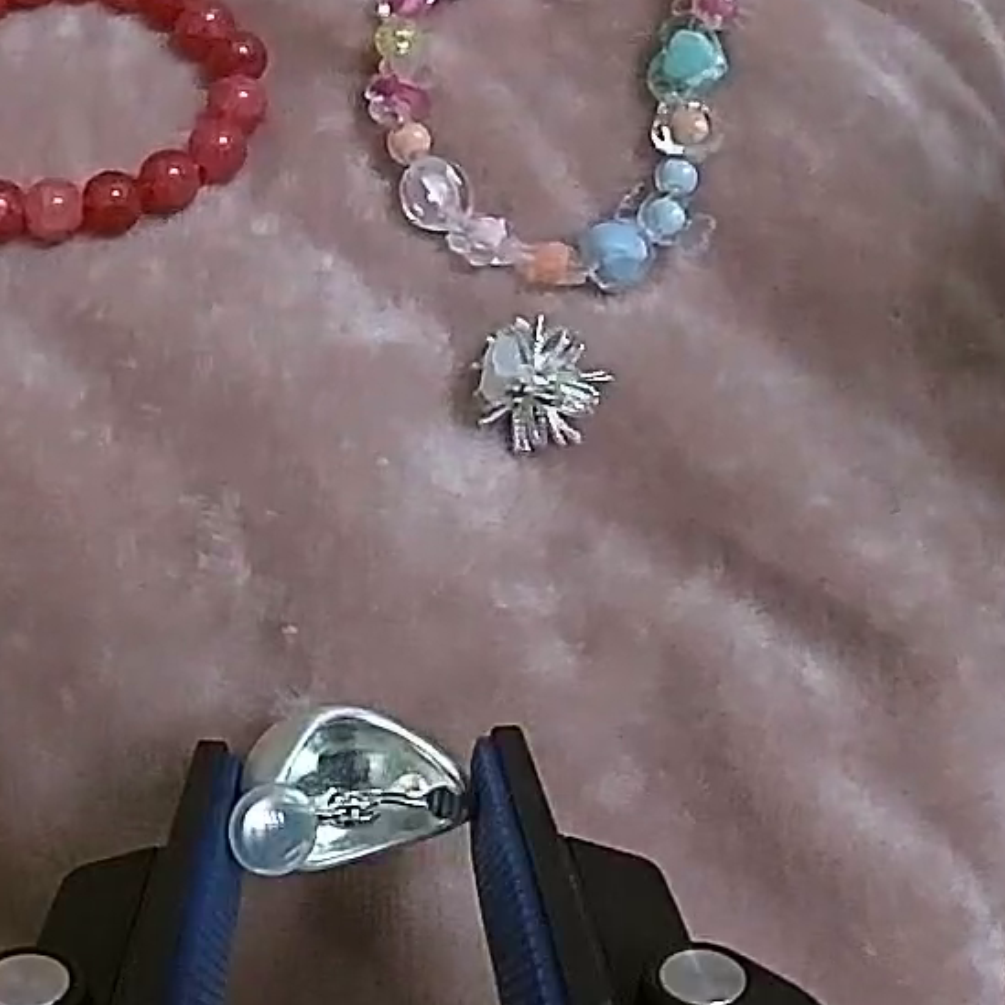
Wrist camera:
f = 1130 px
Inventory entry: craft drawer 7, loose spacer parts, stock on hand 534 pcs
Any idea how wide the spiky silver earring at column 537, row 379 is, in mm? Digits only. 18
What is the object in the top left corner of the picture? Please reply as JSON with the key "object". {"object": "red beaded bracelet"}
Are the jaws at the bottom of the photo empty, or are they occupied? They are occupied, with a shiny silver item between them.
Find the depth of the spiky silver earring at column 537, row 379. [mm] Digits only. 165
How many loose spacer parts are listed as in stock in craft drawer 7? 534 pcs
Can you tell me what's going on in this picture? A gripper with blue-lined jaws holds a silvery piece of jewelry with a pearl-like ball over a soft pinkish plush fabric, where two strings of beads and a spiky silver ornament also lie.
